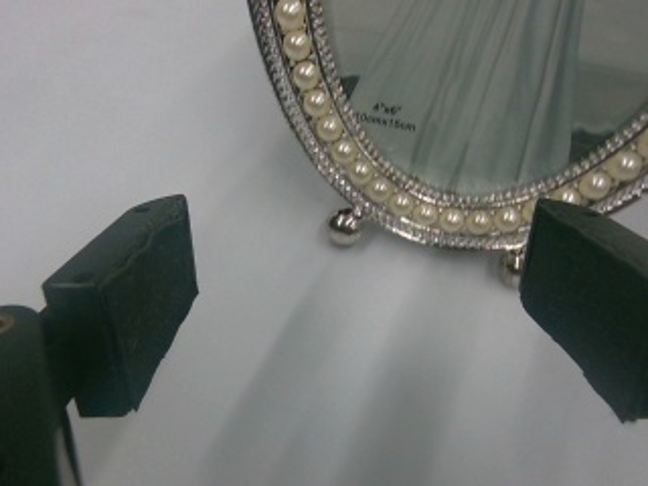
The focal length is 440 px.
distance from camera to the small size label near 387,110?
12.5 cm
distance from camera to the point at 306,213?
15.5 cm
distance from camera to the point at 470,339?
13.1 cm
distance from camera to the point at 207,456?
11.4 cm
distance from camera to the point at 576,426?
11.8 cm
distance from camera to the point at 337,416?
11.9 cm
